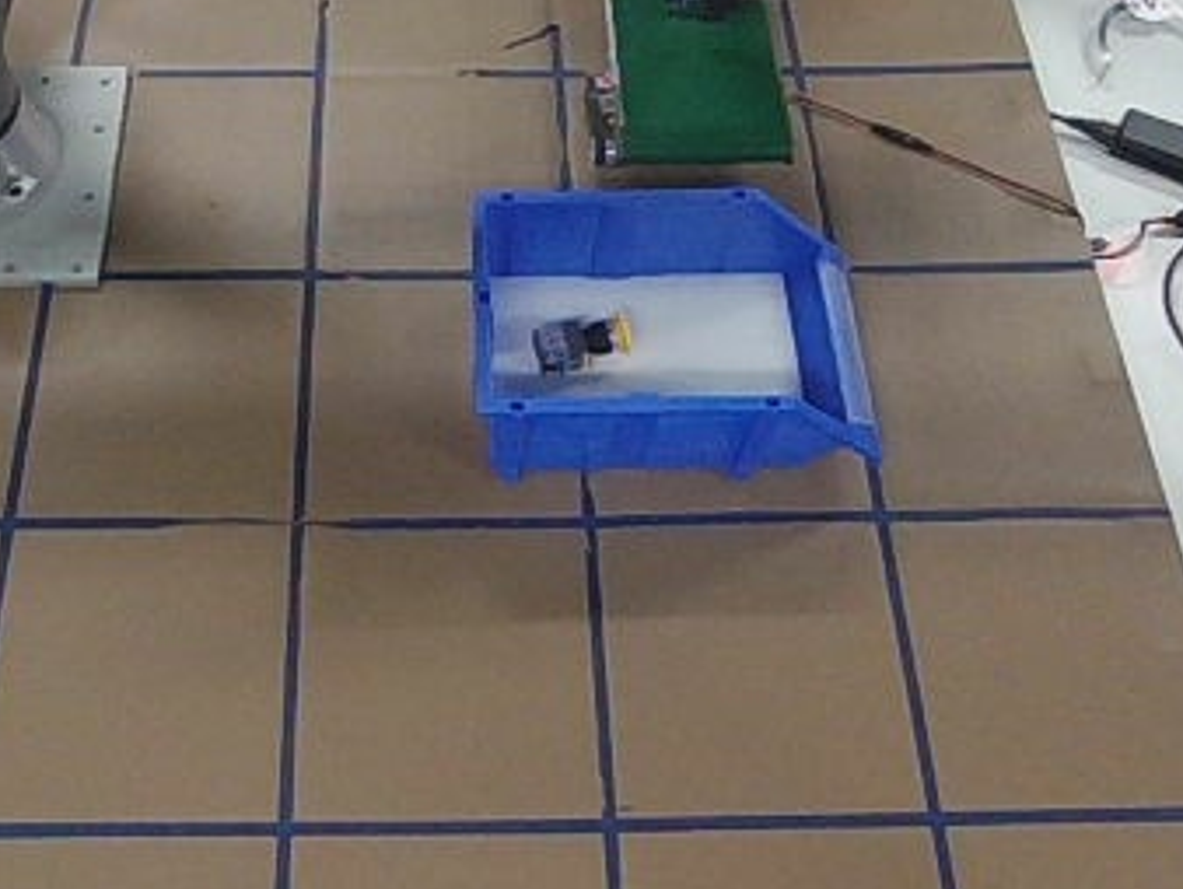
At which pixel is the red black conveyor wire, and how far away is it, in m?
(904, 138), 1.241 m
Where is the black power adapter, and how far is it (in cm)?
(1139, 138), 132.6 cm
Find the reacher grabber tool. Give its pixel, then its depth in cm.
(1146, 5), 142.1 cm
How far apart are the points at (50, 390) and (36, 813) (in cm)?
35.3
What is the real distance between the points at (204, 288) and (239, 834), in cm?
47.5
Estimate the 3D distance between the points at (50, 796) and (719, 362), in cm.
63.2
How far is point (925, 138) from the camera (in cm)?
125.1
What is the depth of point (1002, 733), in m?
0.973
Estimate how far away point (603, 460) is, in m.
1.075
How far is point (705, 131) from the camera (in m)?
1.169
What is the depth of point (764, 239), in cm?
109.6
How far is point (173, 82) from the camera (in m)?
1.296
